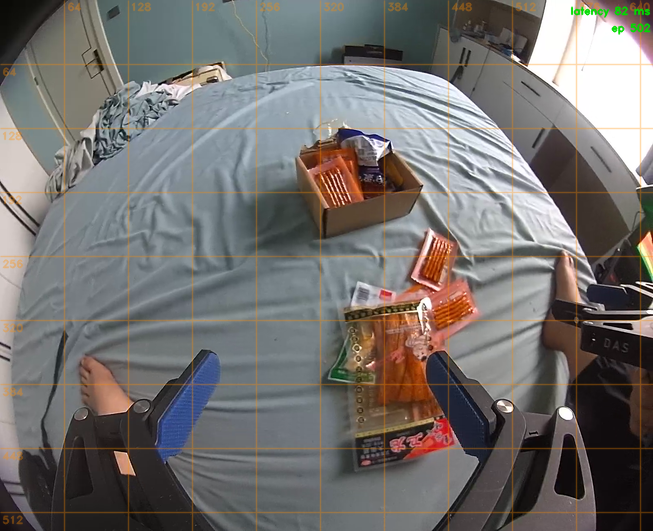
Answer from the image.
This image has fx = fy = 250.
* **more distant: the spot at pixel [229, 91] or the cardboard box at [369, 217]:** spot at pixel [229, 91]
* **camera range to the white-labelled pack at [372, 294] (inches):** 14.7
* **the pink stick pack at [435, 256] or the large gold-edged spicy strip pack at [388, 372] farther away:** pink stick pack
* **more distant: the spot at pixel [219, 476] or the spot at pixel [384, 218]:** spot at pixel [384, 218]
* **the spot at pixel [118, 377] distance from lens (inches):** 11.8
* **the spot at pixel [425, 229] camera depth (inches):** 16.7
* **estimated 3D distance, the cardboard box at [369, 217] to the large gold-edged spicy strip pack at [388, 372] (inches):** 9.5
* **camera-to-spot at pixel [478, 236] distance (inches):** 16.8
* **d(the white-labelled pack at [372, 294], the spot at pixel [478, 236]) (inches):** 10.3
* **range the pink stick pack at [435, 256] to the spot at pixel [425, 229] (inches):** 2.2
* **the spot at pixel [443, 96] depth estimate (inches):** 26.6
